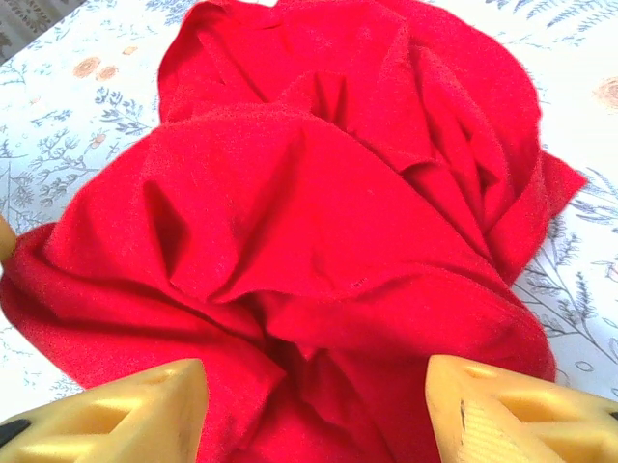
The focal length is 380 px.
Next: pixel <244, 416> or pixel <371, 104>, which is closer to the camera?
It looks like pixel <244, 416> is nearer.

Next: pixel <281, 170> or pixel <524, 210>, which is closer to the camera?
It looks like pixel <281, 170> is nearer.

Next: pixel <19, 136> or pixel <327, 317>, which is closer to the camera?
It looks like pixel <327, 317> is nearer.

